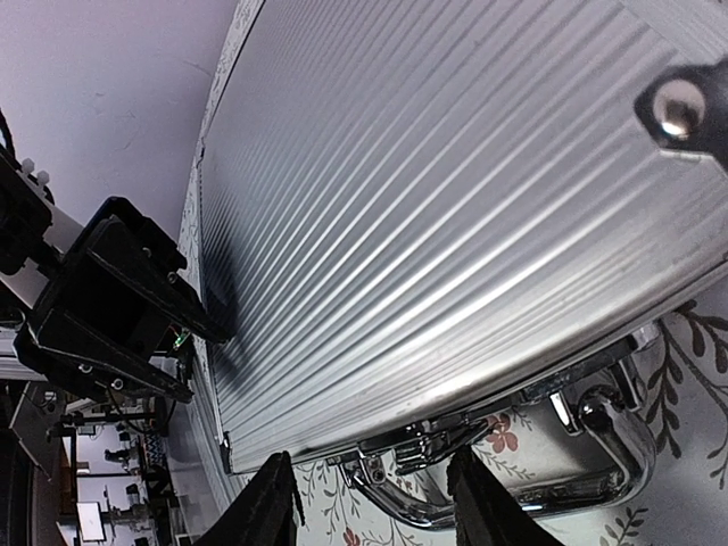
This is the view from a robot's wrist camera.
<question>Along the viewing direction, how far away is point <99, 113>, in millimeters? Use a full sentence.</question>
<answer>The estimated depth of point <99, 113> from the camera is 539 mm.</answer>
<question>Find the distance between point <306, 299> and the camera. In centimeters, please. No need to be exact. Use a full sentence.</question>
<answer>Point <306, 299> is at a depth of 9 cm.</answer>
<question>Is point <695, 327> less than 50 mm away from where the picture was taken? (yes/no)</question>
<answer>no</answer>
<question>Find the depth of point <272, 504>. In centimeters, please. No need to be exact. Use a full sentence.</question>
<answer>The camera is separated from point <272, 504> by 7 cm.</answer>
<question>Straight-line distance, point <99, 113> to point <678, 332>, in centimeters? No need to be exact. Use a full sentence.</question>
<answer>A string stretched from point <99, 113> to point <678, 332> would measure 78 cm.</answer>
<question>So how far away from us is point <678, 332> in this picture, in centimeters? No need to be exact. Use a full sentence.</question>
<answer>Point <678, 332> has a depth from the camera of 7 cm.</answer>
